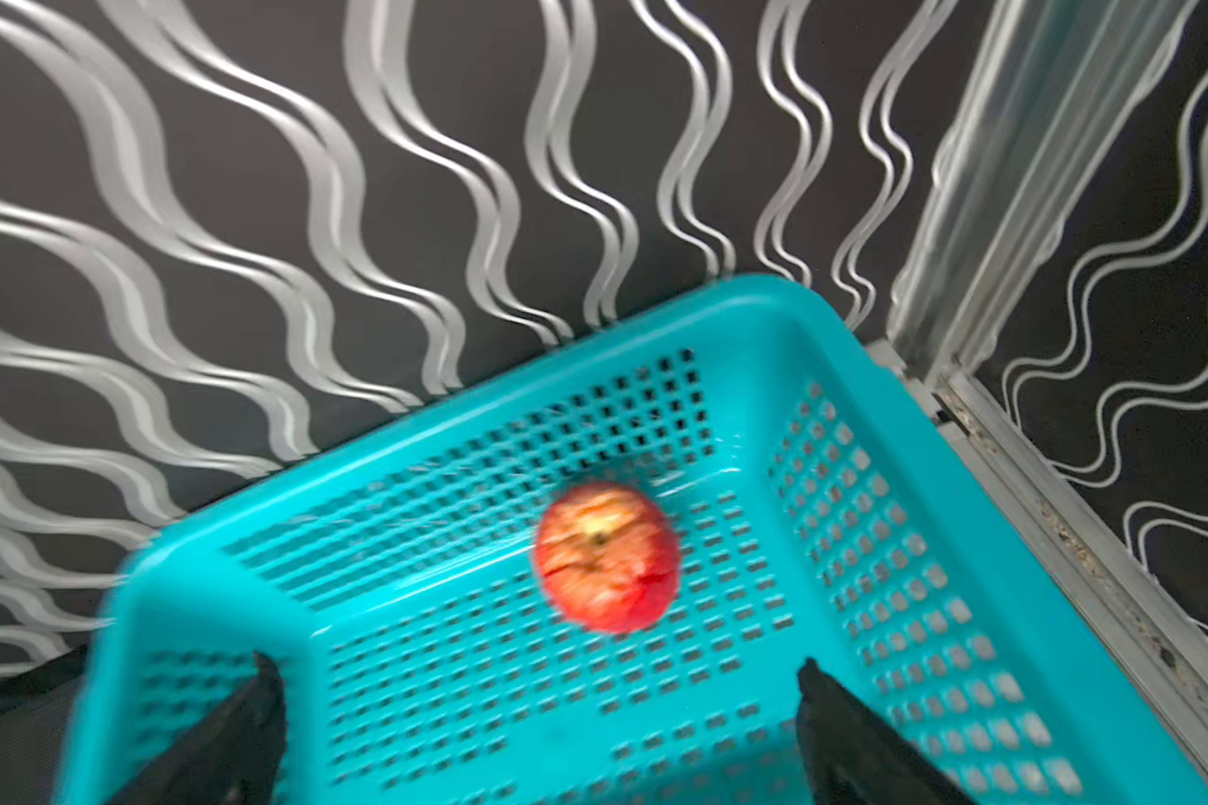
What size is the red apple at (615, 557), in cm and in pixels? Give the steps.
Real size ≈ 6.7 cm
Edge pixels: (534, 551), (679, 563)
Size in the image = sqrt((679 - 534)^2 + (563 - 551)^2) = 145 px
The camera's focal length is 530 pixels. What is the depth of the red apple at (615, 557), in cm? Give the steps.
Distance = focal length * real size / size in the image = 530 * 6.7 / 145 = 24.5 cm
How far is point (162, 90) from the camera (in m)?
0.146
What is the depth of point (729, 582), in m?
0.269
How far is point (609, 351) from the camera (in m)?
0.237
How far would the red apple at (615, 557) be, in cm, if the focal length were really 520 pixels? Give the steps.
Distance = focal length * real size / size in the image = 520 * 6.7 / 145 = 24.0 cm
